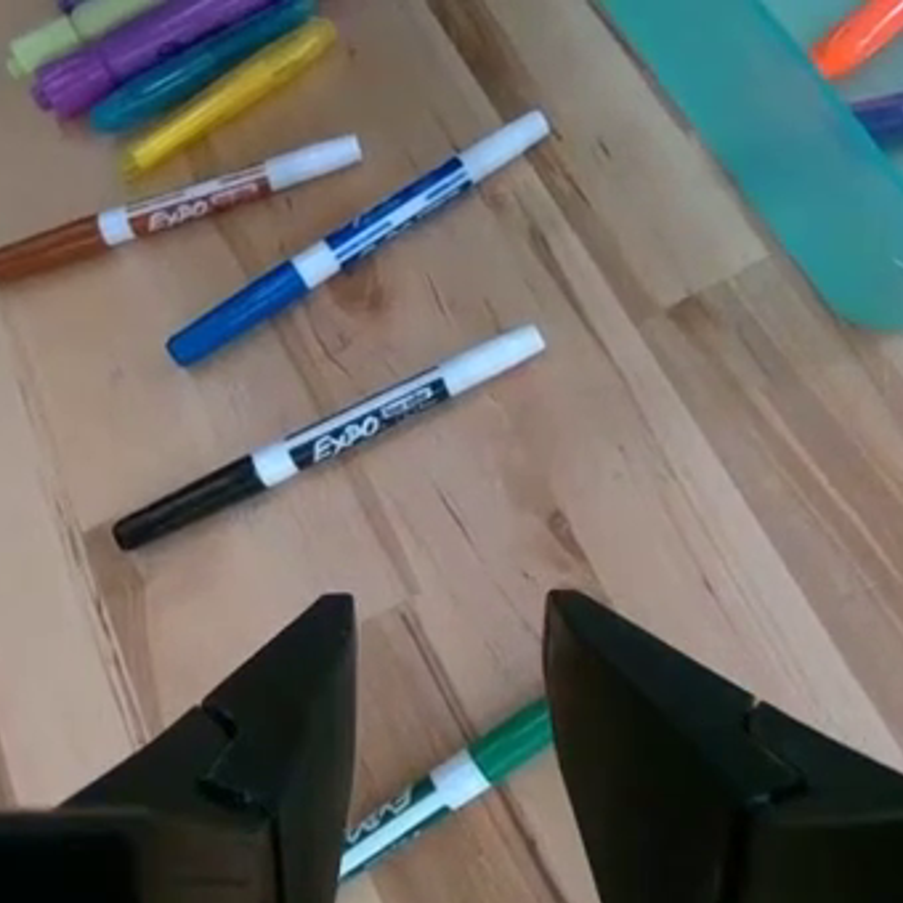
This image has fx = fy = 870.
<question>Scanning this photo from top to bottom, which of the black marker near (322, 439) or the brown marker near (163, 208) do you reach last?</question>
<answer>the black marker</answer>
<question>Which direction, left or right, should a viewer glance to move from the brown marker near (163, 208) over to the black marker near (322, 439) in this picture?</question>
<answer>right</answer>
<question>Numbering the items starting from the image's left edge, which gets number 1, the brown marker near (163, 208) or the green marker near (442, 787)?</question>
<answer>the brown marker</answer>
